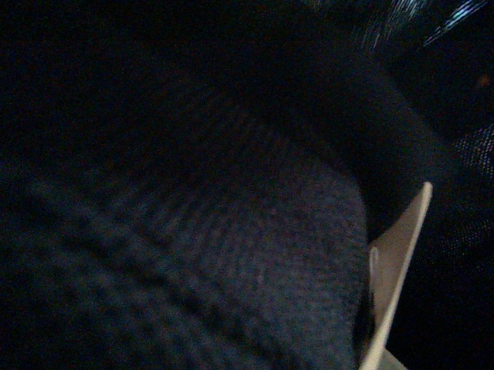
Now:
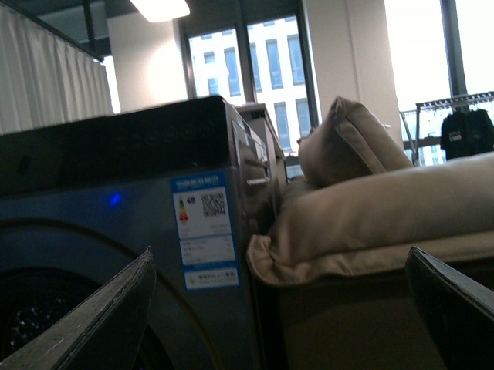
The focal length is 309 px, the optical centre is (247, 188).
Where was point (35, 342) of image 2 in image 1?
on the gripper
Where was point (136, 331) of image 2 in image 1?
on the gripper
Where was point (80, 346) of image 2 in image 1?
on the gripper
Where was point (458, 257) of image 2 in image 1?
out of view
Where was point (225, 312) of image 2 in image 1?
out of view
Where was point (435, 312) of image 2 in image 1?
on the gripper
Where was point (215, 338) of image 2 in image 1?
out of view
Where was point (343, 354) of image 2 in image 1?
out of view
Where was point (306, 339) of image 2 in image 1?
out of view
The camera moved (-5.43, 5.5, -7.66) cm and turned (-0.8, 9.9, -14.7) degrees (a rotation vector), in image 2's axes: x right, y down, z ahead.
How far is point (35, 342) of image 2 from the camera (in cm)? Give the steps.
Same point in image 1: it moves with the camera, so can't triangulate
Depth by eye ≈ 6.2 cm
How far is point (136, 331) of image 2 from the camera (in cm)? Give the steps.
Same point in image 1: it moves with the camera, so can't triangulate
Depth by eye ≈ 8.5 cm
